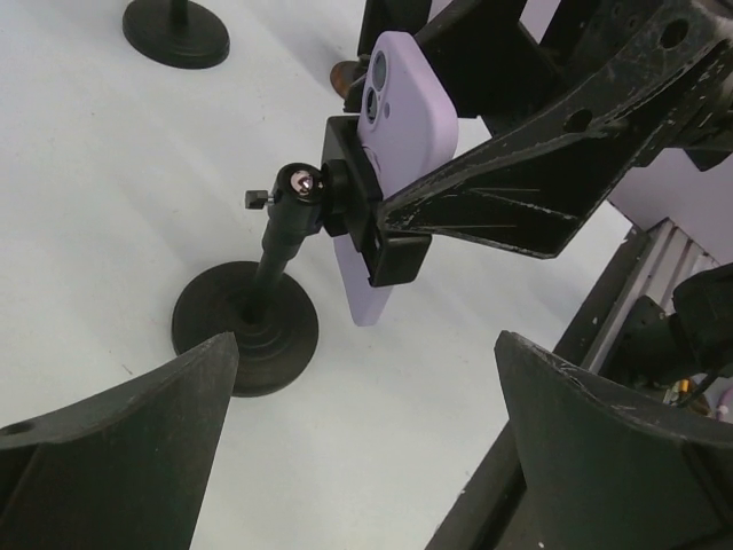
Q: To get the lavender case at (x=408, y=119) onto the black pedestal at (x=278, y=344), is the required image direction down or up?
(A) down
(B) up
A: (A) down
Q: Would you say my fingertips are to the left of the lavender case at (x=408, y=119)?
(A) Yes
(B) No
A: (A) Yes
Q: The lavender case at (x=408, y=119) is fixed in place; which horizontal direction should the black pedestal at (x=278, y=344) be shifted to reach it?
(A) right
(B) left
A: (A) right
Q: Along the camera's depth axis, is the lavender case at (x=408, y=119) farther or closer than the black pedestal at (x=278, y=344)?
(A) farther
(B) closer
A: (B) closer
